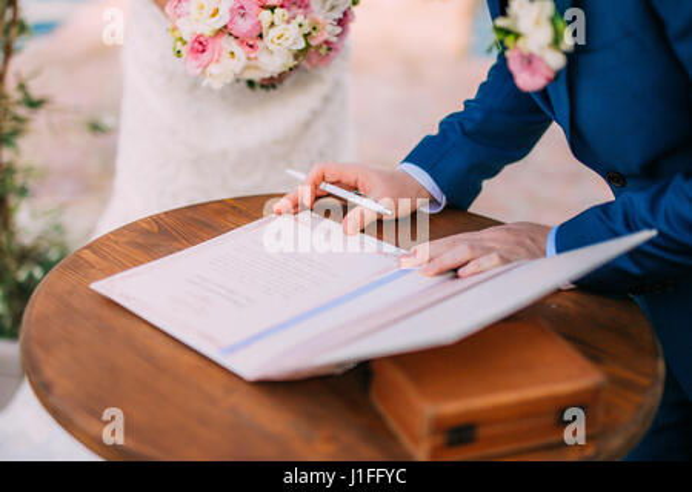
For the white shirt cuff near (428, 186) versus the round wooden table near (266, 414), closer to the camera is the round wooden table.
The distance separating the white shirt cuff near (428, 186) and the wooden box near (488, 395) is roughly eighteen inches.
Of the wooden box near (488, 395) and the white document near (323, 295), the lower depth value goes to the wooden box.
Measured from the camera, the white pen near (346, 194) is forty-five inches away.
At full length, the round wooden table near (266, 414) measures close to twenty-three inches.
